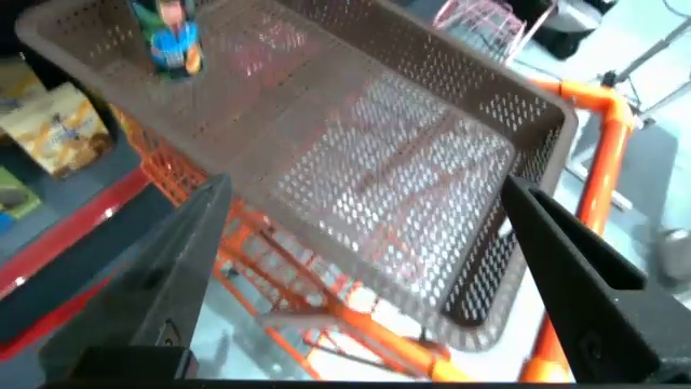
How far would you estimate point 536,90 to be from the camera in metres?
0.450

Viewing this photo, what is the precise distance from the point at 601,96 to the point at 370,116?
0.952 ft

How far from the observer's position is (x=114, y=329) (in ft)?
0.212

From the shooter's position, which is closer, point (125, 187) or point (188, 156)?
point (188, 156)

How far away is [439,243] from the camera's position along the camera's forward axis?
16.40 inches

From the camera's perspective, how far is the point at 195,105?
443 millimetres

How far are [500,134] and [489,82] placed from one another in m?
0.080

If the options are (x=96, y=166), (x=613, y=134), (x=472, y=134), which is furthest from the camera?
(x=96, y=166)

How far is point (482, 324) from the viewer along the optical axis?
28.8 cm

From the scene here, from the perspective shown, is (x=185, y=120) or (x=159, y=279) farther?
(x=185, y=120)

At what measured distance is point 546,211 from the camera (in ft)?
0.338

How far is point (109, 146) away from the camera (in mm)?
656

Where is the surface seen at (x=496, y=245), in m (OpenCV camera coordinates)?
(0.158, 0.055, 0.365)

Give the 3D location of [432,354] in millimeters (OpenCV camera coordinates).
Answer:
(66, 121, 262)

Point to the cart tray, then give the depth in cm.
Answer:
(454,141), 50.2 cm

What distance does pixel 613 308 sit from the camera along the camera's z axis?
0.072 m

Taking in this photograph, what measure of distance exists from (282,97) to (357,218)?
0.651 ft

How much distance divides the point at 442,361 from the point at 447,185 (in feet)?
0.834
